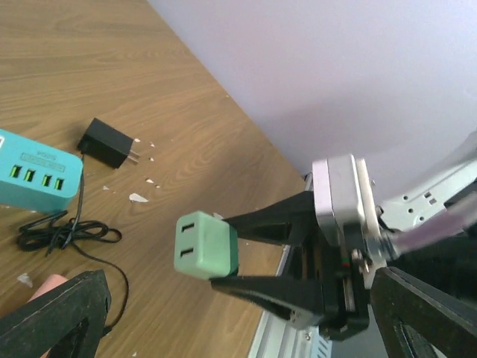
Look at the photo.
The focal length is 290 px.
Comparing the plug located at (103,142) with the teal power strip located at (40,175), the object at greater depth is the plug.
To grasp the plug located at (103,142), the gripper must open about 0.039 m.
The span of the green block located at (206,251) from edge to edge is 0.047 m.
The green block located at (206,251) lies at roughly 0.197 m from the camera.
